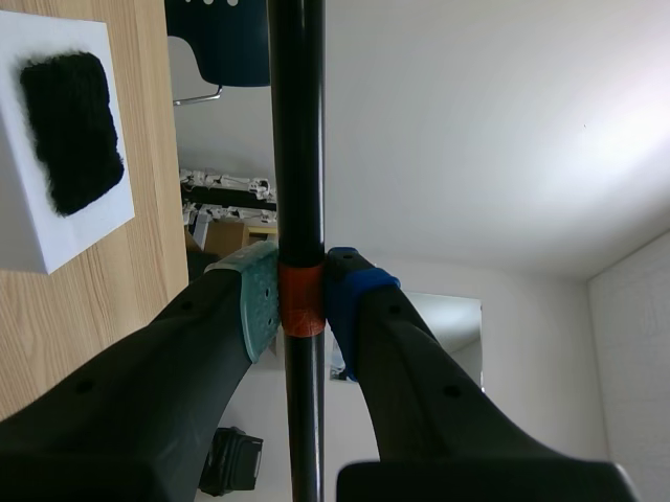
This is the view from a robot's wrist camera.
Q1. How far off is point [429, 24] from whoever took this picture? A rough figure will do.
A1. 4 ft

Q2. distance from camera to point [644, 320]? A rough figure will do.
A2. 7 ft

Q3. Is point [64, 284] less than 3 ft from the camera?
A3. yes

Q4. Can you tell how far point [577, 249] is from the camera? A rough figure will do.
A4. 8 ft

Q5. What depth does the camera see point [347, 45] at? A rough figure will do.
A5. 4 ft

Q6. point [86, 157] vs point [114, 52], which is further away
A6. point [114, 52]

